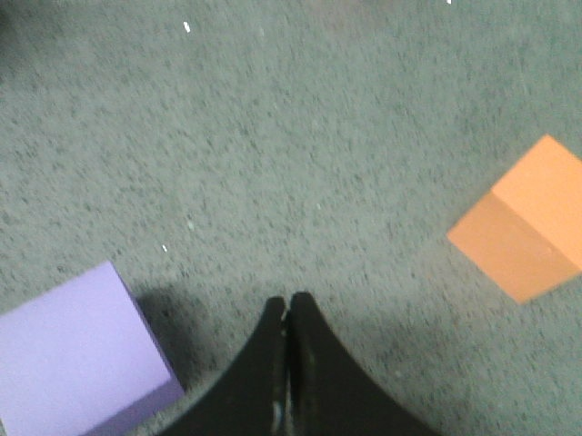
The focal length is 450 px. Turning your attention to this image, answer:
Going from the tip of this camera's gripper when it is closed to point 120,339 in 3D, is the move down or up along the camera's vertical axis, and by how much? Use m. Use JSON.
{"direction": "down", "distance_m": 0.023}

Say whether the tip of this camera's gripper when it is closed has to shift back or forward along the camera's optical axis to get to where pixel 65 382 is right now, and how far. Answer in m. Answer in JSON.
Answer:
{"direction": "forward", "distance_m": 0.063}

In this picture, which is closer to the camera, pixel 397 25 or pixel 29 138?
pixel 29 138

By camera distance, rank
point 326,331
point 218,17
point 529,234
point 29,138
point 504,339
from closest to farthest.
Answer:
point 326,331, point 529,234, point 504,339, point 29,138, point 218,17

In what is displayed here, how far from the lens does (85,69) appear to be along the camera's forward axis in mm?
325

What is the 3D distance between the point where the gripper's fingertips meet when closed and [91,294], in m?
0.119

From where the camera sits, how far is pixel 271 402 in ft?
0.225

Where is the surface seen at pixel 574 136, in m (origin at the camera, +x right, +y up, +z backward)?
(0.222, 0.055, -0.351)

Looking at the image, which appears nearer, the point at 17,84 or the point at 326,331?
the point at 326,331

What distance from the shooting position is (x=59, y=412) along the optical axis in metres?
0.175

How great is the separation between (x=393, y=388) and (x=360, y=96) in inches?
8.18

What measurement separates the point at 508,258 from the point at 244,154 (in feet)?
0.584

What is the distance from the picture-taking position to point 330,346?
0.087 m

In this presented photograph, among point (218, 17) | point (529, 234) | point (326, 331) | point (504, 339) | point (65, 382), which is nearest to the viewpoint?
point (326, 331)

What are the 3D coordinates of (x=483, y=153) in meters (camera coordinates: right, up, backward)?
(0.144, 0.040, -0.333)

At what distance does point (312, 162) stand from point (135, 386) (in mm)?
184

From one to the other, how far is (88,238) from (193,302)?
7.4 centimetres

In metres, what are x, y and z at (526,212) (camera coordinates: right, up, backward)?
(0.126, -0.002, -0.240)

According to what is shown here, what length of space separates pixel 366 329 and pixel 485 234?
0.090m

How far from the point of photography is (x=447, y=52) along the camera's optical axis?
0.377 m

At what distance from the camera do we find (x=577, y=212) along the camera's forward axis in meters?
0.243

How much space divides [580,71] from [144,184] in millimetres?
370

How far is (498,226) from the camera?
256 mm

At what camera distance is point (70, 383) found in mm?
180

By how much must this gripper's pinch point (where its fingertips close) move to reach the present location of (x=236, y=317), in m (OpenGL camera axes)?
(-0.032, -0.031, -0.141)

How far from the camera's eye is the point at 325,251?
0.927ft
